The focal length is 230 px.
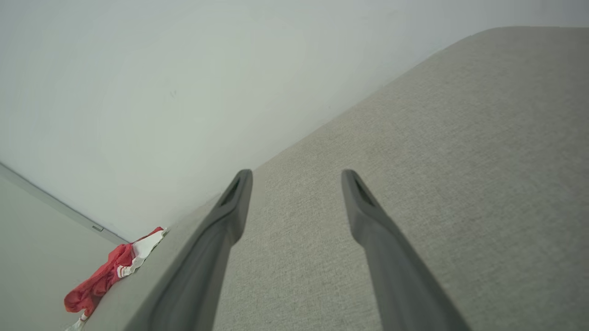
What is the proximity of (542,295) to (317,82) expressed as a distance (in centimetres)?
54.4

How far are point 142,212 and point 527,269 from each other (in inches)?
39.14

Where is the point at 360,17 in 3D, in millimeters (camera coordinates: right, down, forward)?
(151, -329, 506)

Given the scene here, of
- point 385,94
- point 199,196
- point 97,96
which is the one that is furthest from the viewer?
point 199,196

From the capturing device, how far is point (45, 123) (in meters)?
0.644

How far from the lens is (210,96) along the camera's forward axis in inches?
23.74

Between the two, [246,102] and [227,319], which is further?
[246,102]

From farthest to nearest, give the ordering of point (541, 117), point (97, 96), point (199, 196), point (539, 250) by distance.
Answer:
point (199, 196) → point (97, 96) → point (541, 117) → point (539, 250)

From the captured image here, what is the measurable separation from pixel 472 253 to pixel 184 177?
761 millimetres

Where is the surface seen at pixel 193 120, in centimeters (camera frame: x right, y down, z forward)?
(-28.2, -12.2, 63.8)

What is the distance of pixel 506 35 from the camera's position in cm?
32.1

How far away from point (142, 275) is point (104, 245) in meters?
0.564

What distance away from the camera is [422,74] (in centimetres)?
37.0

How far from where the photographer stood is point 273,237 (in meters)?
0.291

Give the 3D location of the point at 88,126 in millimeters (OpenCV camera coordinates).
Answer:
(-609, -108, 651)

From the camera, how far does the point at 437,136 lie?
0.813 feet

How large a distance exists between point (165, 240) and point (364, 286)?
1.707 feet

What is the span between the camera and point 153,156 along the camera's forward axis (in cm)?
70.0

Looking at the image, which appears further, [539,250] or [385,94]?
[385,94]

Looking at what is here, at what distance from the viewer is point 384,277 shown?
0.065m

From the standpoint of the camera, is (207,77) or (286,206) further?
(207,77)

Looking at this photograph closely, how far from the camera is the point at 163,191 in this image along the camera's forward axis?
30.49 inches

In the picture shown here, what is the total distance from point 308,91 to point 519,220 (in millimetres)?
507
